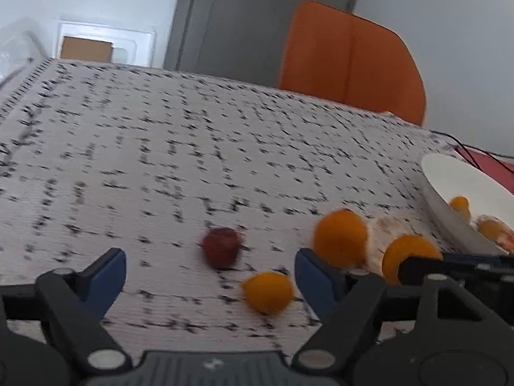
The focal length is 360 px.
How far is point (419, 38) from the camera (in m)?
1.199
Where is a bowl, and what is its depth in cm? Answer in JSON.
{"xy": [447, 176], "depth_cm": 37.4}
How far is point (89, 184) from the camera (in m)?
0.239
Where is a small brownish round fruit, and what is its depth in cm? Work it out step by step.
Location: (222, 244)
Edge pixels: (212, 267), (228, 227)
Size in the image = sqrt((228 - 212)**2 + (267 - 227)**2) = 43 px
Physical size ~ 2.5 cm
Depth = focal length * physical size / size in the image = 360 * 2.5 / 43 = 20.9 cm
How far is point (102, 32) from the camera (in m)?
1.528
